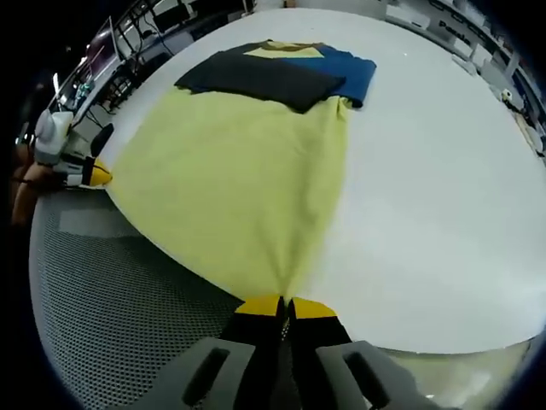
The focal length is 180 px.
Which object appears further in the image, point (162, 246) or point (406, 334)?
point (162, 246)

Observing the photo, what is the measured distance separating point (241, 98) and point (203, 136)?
7.3 centimetres

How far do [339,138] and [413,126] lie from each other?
11.2cm

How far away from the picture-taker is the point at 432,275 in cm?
11.6

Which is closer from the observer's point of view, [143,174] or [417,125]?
[417,125]

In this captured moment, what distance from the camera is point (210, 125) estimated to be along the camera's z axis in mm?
191

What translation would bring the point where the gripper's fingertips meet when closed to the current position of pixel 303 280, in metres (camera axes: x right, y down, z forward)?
(0.004, -0.005, 0.003)

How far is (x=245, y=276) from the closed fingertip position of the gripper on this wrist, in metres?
0.043

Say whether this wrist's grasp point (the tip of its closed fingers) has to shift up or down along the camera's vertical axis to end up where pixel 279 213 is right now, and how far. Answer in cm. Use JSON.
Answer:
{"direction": "up", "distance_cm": 5.6}

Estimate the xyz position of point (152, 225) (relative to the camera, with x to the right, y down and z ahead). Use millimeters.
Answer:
(-146, 13, 163)

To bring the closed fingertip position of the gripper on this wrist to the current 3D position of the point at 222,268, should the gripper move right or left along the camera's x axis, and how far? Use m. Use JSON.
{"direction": "left", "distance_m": 0.062}

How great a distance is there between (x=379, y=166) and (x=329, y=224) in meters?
0.077

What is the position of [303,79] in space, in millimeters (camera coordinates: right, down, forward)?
(27, -179, 192)

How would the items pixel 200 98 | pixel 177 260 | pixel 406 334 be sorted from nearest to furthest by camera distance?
pixel 406 334, pixel 177 260, pixel 200 98

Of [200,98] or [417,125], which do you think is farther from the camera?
[200,98]

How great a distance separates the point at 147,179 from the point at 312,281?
0.229m

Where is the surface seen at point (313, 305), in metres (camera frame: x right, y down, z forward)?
(0.018, 0.053, 0.094)

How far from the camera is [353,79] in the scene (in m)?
0.183

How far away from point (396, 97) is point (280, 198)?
0.734 feet

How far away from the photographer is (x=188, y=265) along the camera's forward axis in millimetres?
145

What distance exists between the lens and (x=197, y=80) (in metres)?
0.231

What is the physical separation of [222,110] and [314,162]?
0.146 m

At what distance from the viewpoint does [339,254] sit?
5.28 inches

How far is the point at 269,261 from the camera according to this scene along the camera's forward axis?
136 millimetres

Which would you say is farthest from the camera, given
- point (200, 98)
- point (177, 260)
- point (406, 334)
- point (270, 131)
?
point (200, 98)

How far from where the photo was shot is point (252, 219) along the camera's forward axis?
14.9 cm

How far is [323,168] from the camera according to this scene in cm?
14.9
